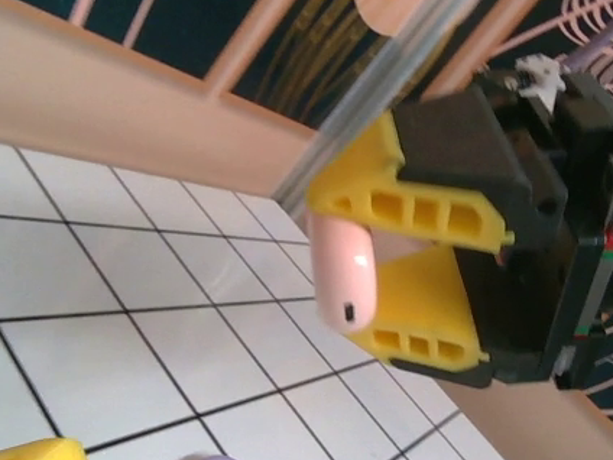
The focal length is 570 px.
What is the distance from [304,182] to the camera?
89.4cm

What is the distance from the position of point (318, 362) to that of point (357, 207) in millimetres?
407

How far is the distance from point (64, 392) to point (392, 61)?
65.5 cm

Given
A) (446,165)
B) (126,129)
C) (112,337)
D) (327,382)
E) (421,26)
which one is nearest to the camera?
(446,165)

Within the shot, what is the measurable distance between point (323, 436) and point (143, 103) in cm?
39.0

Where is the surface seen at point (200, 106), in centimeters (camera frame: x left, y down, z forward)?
(12.2, -14.2, 68.2)

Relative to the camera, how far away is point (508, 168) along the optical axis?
0.16 meters

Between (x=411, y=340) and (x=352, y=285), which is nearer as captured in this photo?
(x=352, y=285)

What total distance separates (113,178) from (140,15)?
15.8cm

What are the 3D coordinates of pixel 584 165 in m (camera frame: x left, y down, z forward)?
(-0.086, -0.020, 0.172)

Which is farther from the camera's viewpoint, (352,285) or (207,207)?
(207,207)

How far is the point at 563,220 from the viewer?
17.2 centimetres

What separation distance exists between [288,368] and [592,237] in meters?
0.39

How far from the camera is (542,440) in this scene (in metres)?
0.70

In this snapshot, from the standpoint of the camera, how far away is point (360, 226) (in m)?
0.18

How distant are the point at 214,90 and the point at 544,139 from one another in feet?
1.79

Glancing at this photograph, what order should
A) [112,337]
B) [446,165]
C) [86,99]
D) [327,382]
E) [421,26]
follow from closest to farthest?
[446,165], [112,337], [327,382], [86,99], [421,26]

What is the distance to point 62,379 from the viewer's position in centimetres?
35.1

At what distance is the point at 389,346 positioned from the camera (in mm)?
215

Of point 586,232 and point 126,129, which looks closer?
point 586,232

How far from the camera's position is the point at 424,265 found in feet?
0.76

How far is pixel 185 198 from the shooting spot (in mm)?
666

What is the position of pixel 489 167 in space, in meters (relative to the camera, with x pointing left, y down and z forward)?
(-0.051, -0.018, 0.157)
